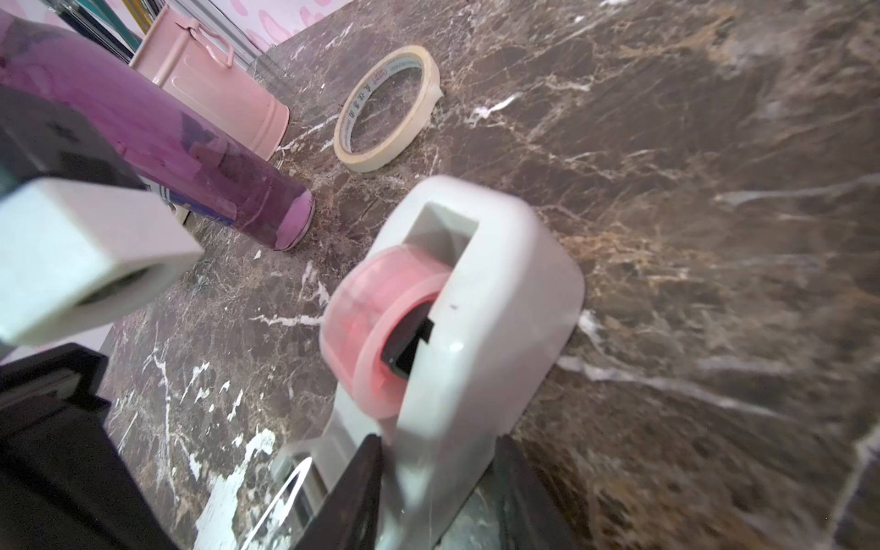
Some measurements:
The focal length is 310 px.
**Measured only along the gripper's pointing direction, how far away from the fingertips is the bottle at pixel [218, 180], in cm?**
Approximately 12.5 cm

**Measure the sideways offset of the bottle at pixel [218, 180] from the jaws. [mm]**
133 mm left

